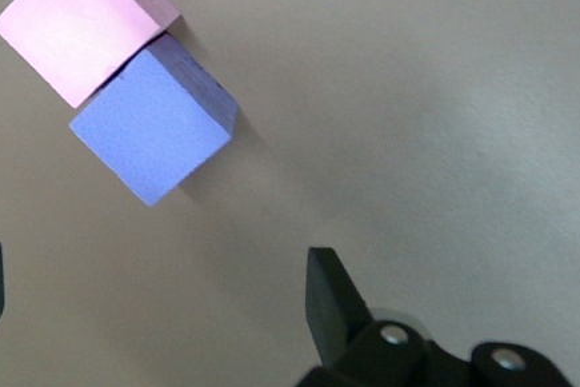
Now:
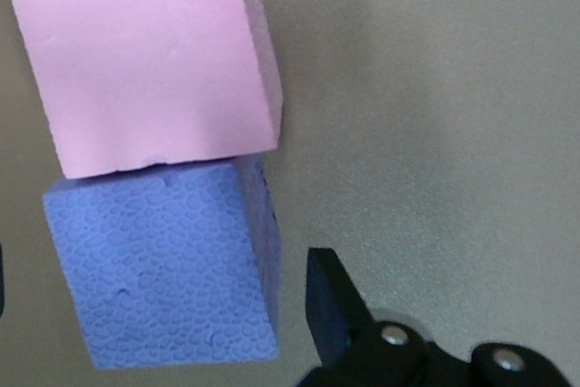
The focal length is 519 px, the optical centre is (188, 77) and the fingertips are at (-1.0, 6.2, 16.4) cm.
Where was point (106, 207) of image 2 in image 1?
[101, 109]
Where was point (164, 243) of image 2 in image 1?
[139, 109]
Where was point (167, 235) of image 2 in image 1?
[137, 104]
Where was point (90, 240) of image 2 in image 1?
[103, 133]
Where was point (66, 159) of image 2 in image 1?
[69, 98]
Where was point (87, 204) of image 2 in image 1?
[91, 114]
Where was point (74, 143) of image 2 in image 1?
[68, 86]
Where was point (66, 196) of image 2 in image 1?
[79, 117]
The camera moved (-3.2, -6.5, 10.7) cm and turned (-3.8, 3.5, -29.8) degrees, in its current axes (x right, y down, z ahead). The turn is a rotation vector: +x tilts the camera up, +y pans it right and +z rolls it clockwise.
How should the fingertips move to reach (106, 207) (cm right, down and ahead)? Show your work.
Same point in image 1: (101, 109)
Lens distortion: small
Corrected for the turn = (101, 109) rotated by (3.8, -3.5, 29.8) degrees = (74, 20)
Parallax in y = 20 - 207 = -187 px
Pixels from centre = 20 - 77 = -57 px
Depth = (focal length · move down - pixels from centre · move ahead) / parallax = (519 · (-6.5) - (-57) · 10.7) / (-187) = (-3373.5 - (-609.9)) / (-187) = -2763.6 / (-187) = 14.8 cm
Right of the camera = (x - centre x) · depth / focal length = (106 - 188) · 14.8 / 519 = -2.3 cm
Down from the camera = (y - centre y) · depth / focal length = (207 - 77) · 14.8 / 519 = 3.7 cm
Offset = (right, down, depth) - fingertips = (-2.3, 3.7, 14.8) - (-1.0, 6.2, 16.4) = (-1.3, -2.5, -1.6) cm
If I closed now, would that point be between the fingertips? no
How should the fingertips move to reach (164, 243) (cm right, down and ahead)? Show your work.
Same point in image 1: (139, 109)
Lens distortion: small
Corrected for the turn = (139, 109) rotated by (3.8, -3.5, 29.8) degrees = (107, 39)
Parallax in y = 39 - 243 = -204 px
Pixels from centre = 39 - 77 = -38 px
Depth = (focal length · move down - pixels from centre · move ahead) / parallax = (519 · (-6.5) - (-38) · 10.7) / (-204) = (-3373.5 - (-406.6)) / (-204) = -2966.9 / (-204) = 14.5 cm
Right of the camera = (x - centre x) · depth / focal length = (164 - 188) · 14.5 / 519 = -0.7 cm
Down from the camera = (y - centre y) · depth / focal length = (243 - 77) · 14.5 / 519 = 4.6 cm
Offset = (right, down, depth) - fingertips = (-0.7, 4.6, 14.5) - (-1.0, 6.2, 16.4) = (0.3, -1.6, -1.9) cm
If I closed now, would that point be between the fingertips? maybe
